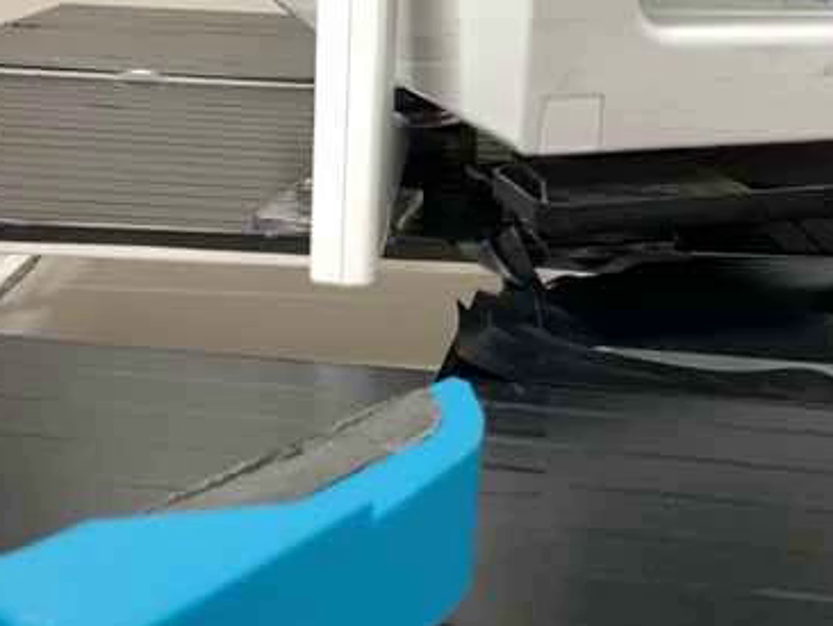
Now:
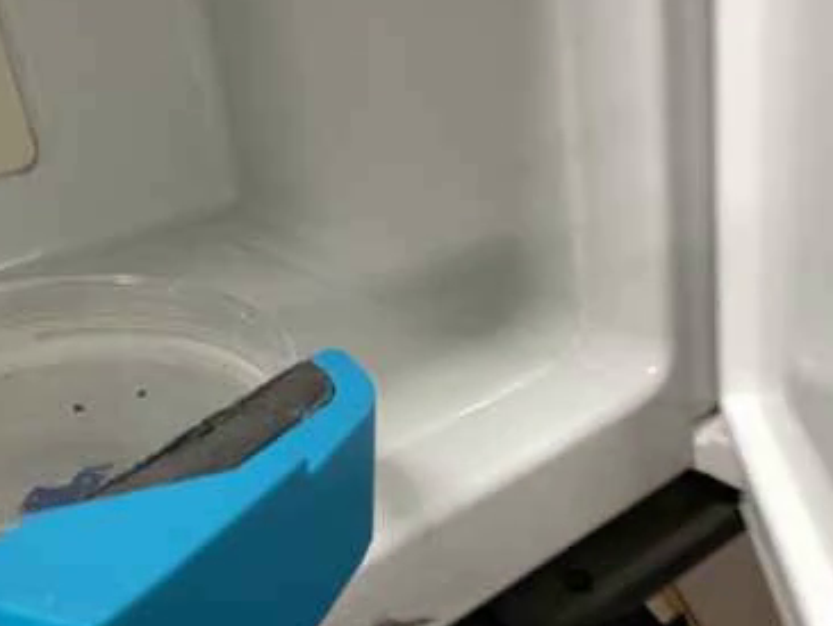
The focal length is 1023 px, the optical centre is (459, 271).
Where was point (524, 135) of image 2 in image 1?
out of view
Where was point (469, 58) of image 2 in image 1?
out of view
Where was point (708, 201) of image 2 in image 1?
out of view
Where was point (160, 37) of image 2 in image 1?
out of view
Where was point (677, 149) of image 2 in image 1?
out of view
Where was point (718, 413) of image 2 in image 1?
out of view
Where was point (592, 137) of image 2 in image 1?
out of view
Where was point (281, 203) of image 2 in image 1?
out of view
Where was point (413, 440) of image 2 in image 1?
out of view
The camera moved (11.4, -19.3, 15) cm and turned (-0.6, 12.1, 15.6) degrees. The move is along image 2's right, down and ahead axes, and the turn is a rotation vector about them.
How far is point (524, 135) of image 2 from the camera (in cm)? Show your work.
In image 1: out of view, so can't triangulate
Estimated depth ≈ 29.9 cm
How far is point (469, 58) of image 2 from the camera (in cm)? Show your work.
In image 1: out of view, so can't triangulate
Estimated depth ≈ 30.9 cm
